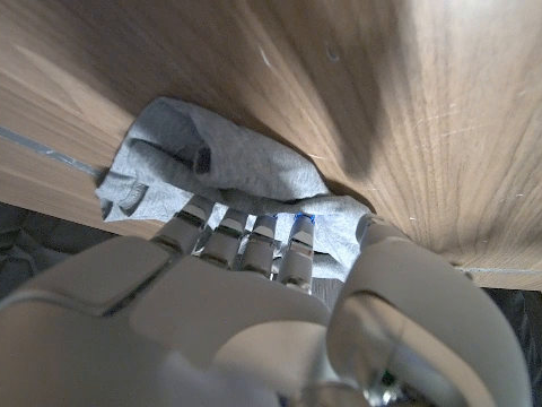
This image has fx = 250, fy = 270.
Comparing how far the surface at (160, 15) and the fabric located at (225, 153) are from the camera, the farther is the fabric located at (225, 153).
